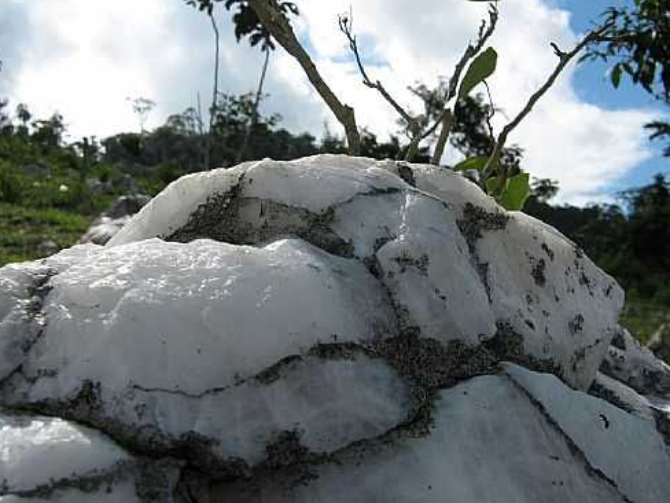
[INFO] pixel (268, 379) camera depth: 40.1 in
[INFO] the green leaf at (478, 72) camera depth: 57.6 in
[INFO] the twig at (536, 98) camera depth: 61.5 in
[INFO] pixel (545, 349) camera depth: 46.5 in
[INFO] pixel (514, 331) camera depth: 45.8 in
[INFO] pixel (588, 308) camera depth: 49.0 in
